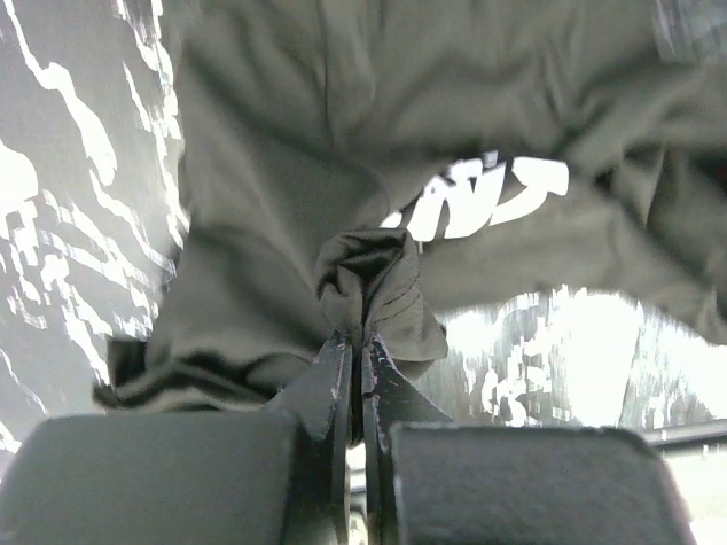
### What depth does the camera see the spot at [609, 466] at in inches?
1.3 in

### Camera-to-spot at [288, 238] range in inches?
8.5 in

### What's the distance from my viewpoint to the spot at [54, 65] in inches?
8.2 in

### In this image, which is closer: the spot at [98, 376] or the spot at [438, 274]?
The spot at [438, 274]

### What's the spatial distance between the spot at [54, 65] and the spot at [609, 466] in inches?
10.4 in

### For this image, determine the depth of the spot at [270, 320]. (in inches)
9.3 in

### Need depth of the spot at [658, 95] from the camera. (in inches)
7.6 in

